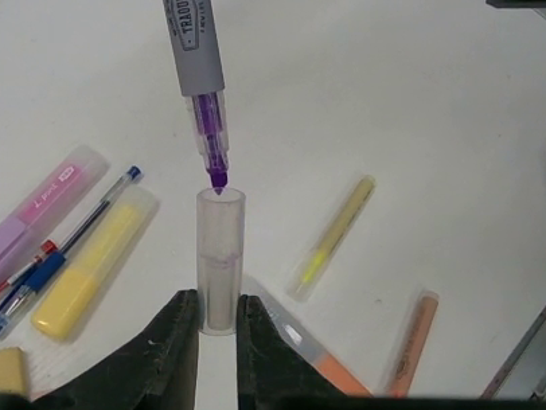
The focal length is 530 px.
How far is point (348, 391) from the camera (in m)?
0.336
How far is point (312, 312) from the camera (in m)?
0.359
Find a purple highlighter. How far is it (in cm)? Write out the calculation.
Position in the image: (30, 223)
Opposite edges: (22, 203), (50, 231)
Size in the image = √((50 - 22)² + (231 - 203)²) = 40 px
True size ≈ 2.5 cm
Distance = focal length × true size / size in the image = 530 × 2.5 / 40 = 33.1 cm
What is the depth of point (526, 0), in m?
0.118
